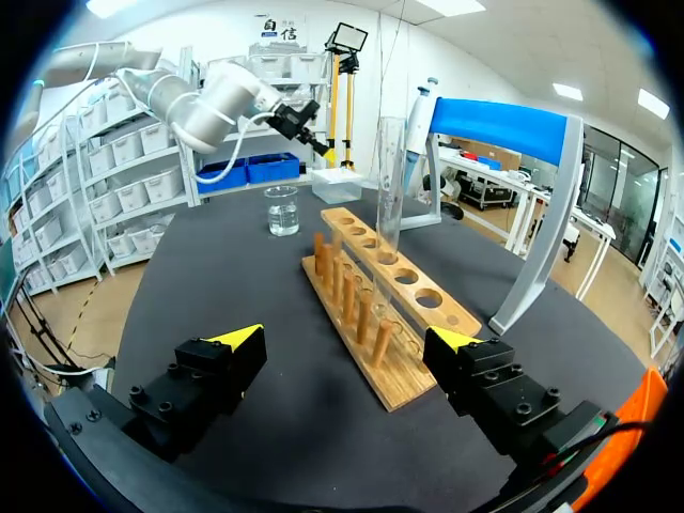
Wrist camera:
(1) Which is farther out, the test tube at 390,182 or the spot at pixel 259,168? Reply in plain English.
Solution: The spot at pixel 259,168 is further.
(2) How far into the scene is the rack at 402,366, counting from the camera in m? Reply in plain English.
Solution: Roughly 0.18 m from the viewpoint.
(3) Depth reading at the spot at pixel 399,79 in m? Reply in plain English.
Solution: Looks like 2.15 m.
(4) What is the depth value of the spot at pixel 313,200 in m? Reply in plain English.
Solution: Around 0.60 m.
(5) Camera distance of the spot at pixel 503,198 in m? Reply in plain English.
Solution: Maybe 2.88 m.
